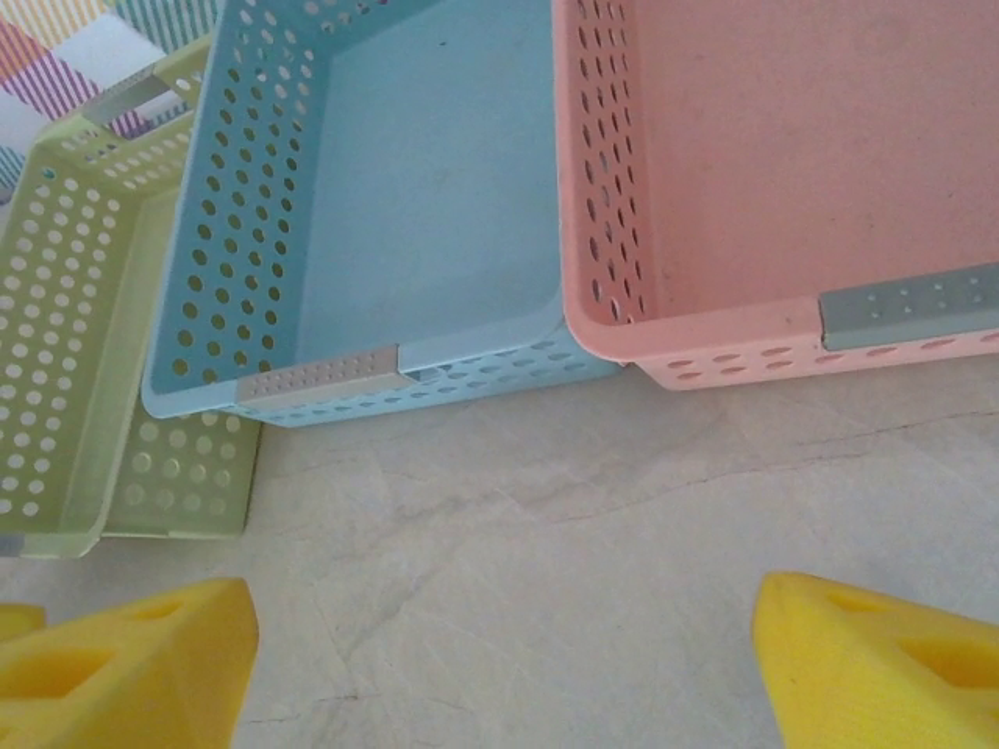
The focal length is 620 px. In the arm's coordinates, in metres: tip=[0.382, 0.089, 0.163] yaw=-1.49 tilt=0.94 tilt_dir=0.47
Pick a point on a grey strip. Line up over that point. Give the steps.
Grey strip: at (917, 308)
Spot straight below the gripper: (696, 615)
Gap right in the image ≈ 0.073 m
Gap up in the image ≈ 0.063 m
Image right, in the arm's axes = (cos(yaw), sin(yaw)) = (cos(-1.49), sin(-1.49)) = (0.081, -0.997)
Image up, in the arm's axes = (-sin(yaw), cos(yaw)) = (0.997, 0.081)
Move = gap right * image right + gap up * image up = 0.073 * (0.081, -0.997) + 0.063 * (0.997, 0.081) = (0.069, -0.068) m
Goal = tip + move = (0.382, 0.089) + (0.069, -0.068) = (0.451, 0.021) m
Distance to move = sqrt(0.069^2 + (-0.068)^2) = 0.097 m
Lined up before moving (within 0.02 m)? 0.097 >= 0.02, so no
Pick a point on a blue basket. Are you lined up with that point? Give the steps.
Blue basket: at (362, 266)
Spot straight below the gripper: (696, 615)
Gap right in the image ≈ -0.159 m
Gap up in the image ≈ 0.187 m
Image right, in the arm's axes = (cos(yaw), sin(yaw)) = (cos(-1.49), sin(-1.49)) = (0.081, -0.997)
Image up, in the arm's axes = (-sin(yaw), cos(yaw)) = (0.997, 0.081)
Move = gap right * image right + gap up * image up = -0.159 * (0.081, -0.997) + 0.187 * (0.997, 0.081) = (0.174, 0.174) m
Goal = tip + move = (0.382, 0.089) + (0.174, 0.174) = (0.556, 0.263) m
Distance to move = sqrt(0.174^2 + 0.174^2) = 0.246 m
Lined up (within 0.02 m)? 0.246 >= 0.02, so no
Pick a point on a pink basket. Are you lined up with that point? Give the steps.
Pink basket: at (768, 156)
Spot straight below the gripper: (696, 615)
Gap right in the image ≈ 0.053 m
Gap up in the image ≈ 0.174 m
Image right, in the arm's axes = (cos(yaw), sin(yaw)) = (cos(-1.49), sin(-1.49)) = (0.081, -0.997)
Image up, in the arm's axes = (-sin(yaw), cos(yaw)) = (0.997, 0.081)
Move = gap right * image right + gap up * image up = 0.053 * (0.081, -0.997) + 0.174 * (0.997, 0.081) = (0.178, -0.039) m
Goal = tip + move = (0.382, 0.089) + (0.178, -0.039) = (0.560, 0.050) m
Distance to move = sqrt(0.178^2 + (-0.039)^2) = 0.182 m
Lined up (within 0.02 m)? 0.182 >= 0.02, so no
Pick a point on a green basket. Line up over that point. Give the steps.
Green basket: at (91, 468)
Spot straight below the gripper: (696, 615)
Gap right in the image ≈ -0.402 m
Gap up in the image ≈ 0.100 m
Image right, in the arm's axes = (cos(yaw), sin(yaw)) = (cos(-1.49), sin(-1.49)) = (0.081, -0.997)
Image up, in the arm's axes = (-sin(yaw), cos(yaw)) = (0.997, 0.081)
Move = gap right * image right + gap up * image up = -0.402 * (0.081, -0.997) + 0.100 * (0.997, 0.081) = (0.067, 0.409) m
Goal = tip + move = (0.382, 0.089) + (0.067, 0.409) = (0.449, 0.498) m
Distance to move = sqrt(0.067^2 + 0.409^2) = 0.414 m
Lined up before moving (within 0.02 m)? 0.414 >= 0.02, so no
